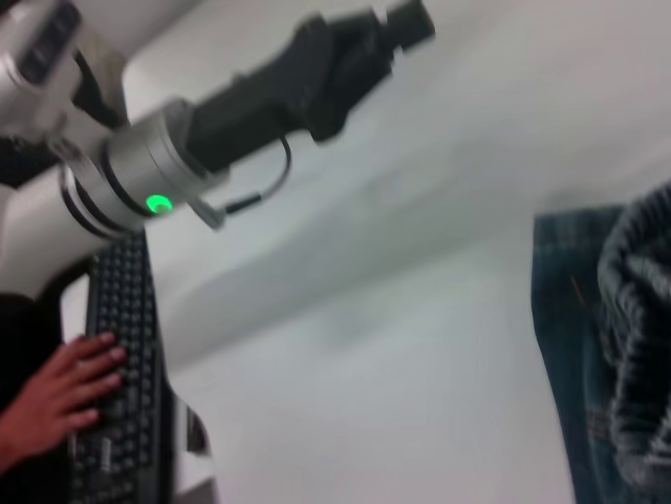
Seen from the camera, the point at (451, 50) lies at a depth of 428 mm.
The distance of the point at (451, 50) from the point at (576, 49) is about 84 mm.
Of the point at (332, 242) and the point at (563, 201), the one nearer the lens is the point at (563, 201).
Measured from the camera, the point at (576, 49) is 375 mm away.
